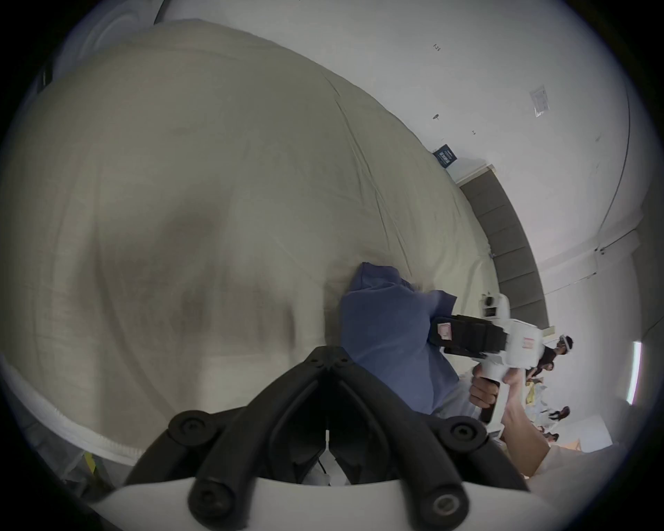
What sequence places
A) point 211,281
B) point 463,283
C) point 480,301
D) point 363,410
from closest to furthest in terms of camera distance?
1. point 363,410
2. point 211,281
3. point 463,283
4. point 480,301

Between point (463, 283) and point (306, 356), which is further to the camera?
point (463, 283)

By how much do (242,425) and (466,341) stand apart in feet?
0.786

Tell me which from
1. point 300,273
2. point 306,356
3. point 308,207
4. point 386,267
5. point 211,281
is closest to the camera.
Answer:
point 211,281

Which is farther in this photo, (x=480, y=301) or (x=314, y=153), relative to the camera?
(x=480, y=301)

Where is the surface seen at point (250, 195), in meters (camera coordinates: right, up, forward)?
(-0.074, 0.063, 0.161)

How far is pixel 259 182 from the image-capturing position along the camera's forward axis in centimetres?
17.1

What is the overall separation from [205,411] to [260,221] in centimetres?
15.4

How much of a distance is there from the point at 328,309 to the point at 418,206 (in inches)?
13.75

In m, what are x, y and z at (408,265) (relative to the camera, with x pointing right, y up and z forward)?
(0.117, 0.000, 0.288)

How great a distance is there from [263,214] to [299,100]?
276mm

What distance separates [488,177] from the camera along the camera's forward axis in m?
1.010

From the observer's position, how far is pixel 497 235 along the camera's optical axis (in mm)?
918

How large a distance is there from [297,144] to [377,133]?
332mm

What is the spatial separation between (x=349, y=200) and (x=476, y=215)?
1266 millimetres

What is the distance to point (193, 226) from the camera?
12.3cm

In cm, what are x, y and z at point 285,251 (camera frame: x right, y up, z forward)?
(-4.0, 1.2, 16.7)

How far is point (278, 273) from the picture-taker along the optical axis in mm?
156

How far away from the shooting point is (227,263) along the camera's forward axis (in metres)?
0.133

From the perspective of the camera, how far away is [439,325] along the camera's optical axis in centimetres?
21.3

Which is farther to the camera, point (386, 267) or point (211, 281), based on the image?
point (386, 267)

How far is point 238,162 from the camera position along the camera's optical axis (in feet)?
0.534

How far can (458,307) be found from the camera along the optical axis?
1.274ft
